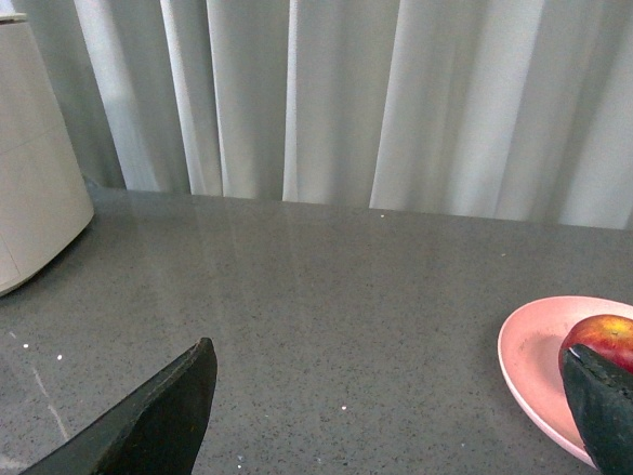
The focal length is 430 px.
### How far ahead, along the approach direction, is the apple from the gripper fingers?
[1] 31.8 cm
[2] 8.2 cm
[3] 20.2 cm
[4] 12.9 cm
[3]

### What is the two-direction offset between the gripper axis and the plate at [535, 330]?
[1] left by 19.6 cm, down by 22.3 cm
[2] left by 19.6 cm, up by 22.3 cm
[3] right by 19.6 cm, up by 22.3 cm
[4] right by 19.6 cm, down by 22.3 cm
[4]

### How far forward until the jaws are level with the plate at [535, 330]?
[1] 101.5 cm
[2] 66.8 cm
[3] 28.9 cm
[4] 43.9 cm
[3]

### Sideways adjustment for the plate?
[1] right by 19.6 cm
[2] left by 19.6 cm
[1]

